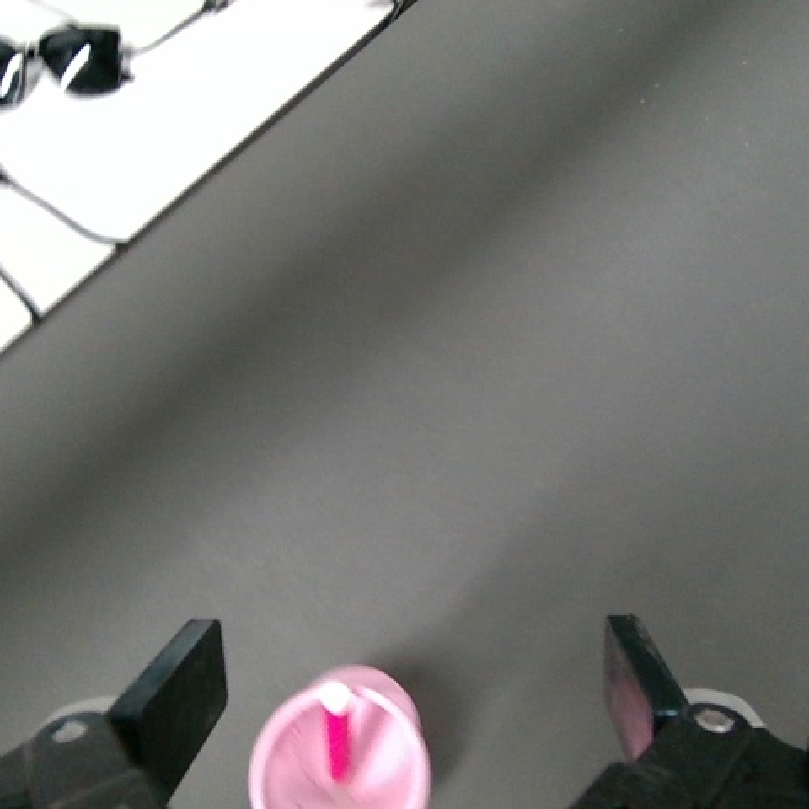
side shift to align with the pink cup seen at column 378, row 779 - 4 centimeters to the left
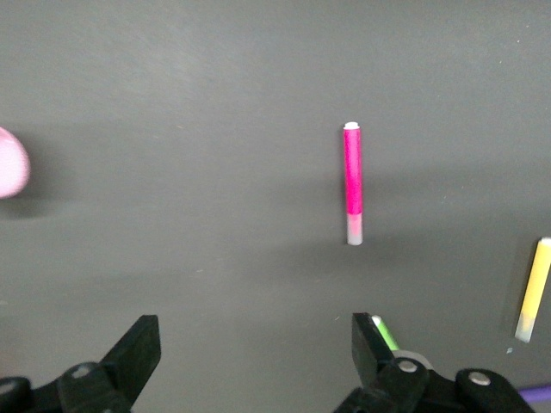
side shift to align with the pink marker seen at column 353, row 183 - 9 centimeters to the right
